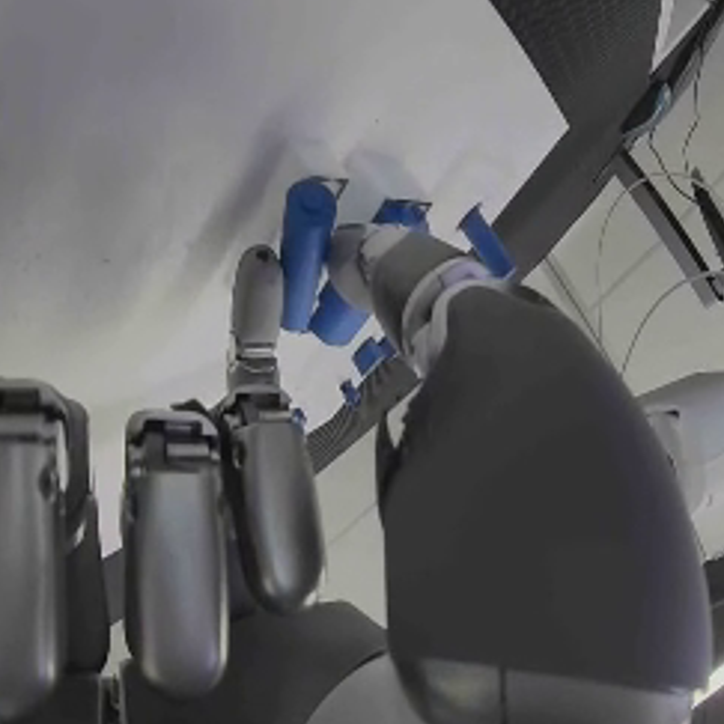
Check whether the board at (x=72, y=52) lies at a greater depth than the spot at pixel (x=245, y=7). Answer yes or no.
no
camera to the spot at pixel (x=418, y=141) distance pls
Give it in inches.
6.5 inches
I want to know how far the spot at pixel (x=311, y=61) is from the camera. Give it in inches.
3.8 inches
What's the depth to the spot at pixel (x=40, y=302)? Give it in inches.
3.3 inches
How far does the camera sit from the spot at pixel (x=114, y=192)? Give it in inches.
3.3 inches
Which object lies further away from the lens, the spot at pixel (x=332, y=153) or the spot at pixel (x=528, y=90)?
the spot at pixel (x=528, y=90)
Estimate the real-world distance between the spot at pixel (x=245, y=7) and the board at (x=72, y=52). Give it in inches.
1.5 inches
